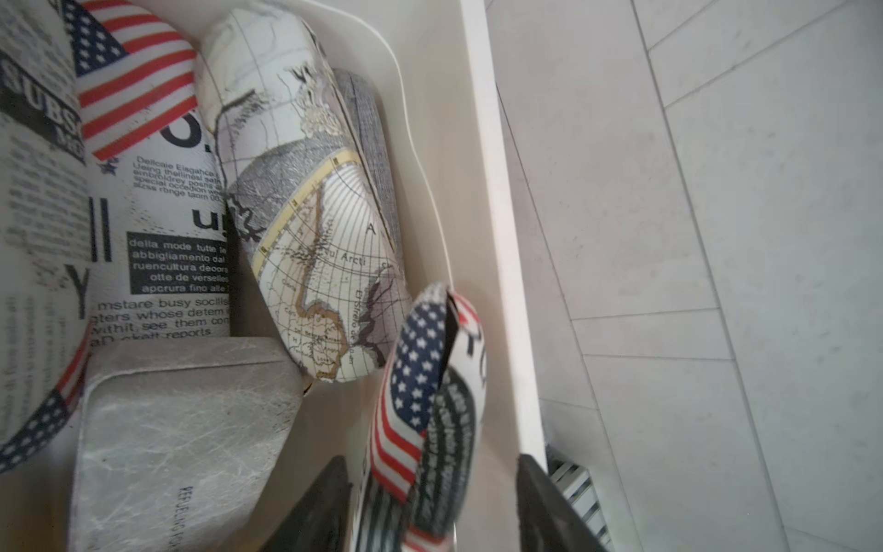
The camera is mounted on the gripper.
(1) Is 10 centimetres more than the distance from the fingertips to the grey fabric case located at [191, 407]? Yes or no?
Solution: Yes
